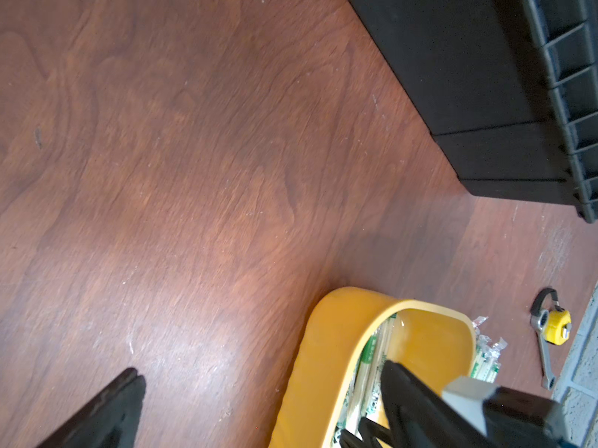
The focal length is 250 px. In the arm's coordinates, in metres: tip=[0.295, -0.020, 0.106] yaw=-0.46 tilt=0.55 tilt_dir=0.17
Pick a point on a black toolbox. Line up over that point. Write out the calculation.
Black toolbox: pixel (511, 72)
Going straight down, the gripper lands at: (207, 283)
Offset right in the image ≈ 0.180 m
Offset up in the image ≈ 0.132 m
Image right, in the arm's axes = (cos(yaw), sin(yaw)) = (cos(-0.46), sin(-0.46)) = (0.896, -0.444)
Image up, in the arm's axes = (-sin(yaw), cos(yaw)) = (0.444, 0.896)
Move = offset right · image right + offset up · image up = 0.180 · (0.896, -0.444) + 0.132 · (0.444, 0.896) = (0.220, 0.038) m
New position = tip + move = (0.295, -0.020) + (0.220, 0.038) = (0.515, 0.018) m
Length of the move = √(0.220² + 0.038²) = 0.223 m
Lined up to begin with (within 0.02 m)? 0.223 ≥ 0.02, so no
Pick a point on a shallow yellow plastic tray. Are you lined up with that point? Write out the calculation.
Shallow yellow plastic tray: pixel (431, 346)
Going straight down, the gripper lands at: (207, 283)
Offset right in the image ≈ 0.226 m
Offset up in the image ≈ -0.092 m
Image right, in the arm's axes = (cos(yaw), sin(yaw)) = (cos(-0.46), sin(-0.46)) = (0.896, -0.444)
Image up, in the arm's axes = (-sin(yaw), cos(yaw)) = (0.444, 0.896)
Move = offset right · image right + offset up · image up = 0.226 · (0.896, -0.444) + (-0.092) · (0.444, 0.896) = (0.162, -0.183) m
New position = tip + move = (0.295, -0.020) + (0.162, -0.183) = (0.457, -0.203) m
Length of the move = √(0.162² + (-0.183)²) = 0.244 m
Lined up (within 0.02 m)? 0.244 ≥ 0.02, so no
